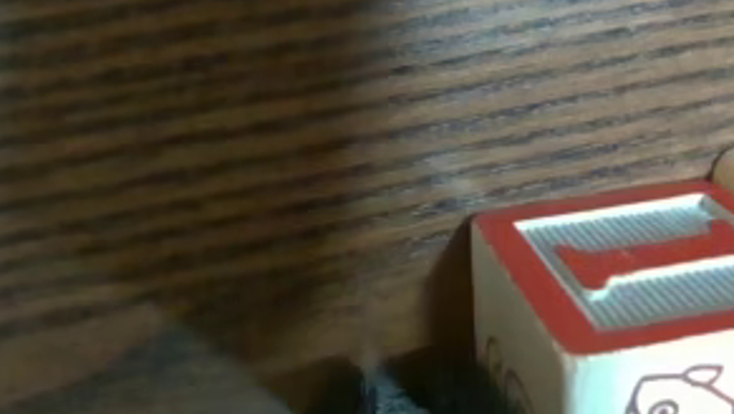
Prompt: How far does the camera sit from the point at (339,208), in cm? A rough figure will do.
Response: Looks like 9 cm.

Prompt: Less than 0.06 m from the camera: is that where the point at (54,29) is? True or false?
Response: False

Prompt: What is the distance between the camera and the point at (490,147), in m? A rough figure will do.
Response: Around 0.09 m.

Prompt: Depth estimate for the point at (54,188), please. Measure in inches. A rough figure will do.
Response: Around 3 in.

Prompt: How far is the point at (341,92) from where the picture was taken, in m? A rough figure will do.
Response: 0.09 m or so.

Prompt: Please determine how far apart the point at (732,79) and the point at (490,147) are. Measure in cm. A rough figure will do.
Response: Somewhere around 3 cm.

